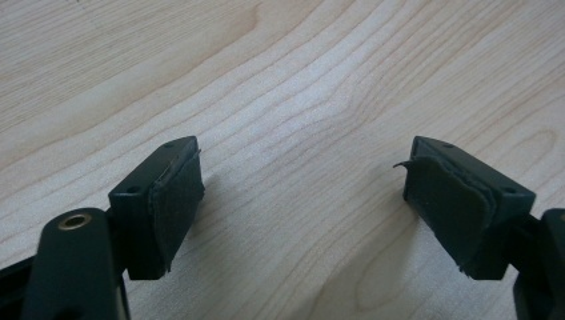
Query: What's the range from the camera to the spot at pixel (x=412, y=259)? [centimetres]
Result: 9.7
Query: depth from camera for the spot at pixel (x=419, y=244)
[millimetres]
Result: 99
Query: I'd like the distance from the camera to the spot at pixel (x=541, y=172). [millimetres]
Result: 110
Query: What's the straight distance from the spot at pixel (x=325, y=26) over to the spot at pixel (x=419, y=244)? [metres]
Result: 0.109
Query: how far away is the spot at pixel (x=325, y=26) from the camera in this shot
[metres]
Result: 0.144
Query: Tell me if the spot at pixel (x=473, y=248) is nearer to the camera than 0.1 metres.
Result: Yep
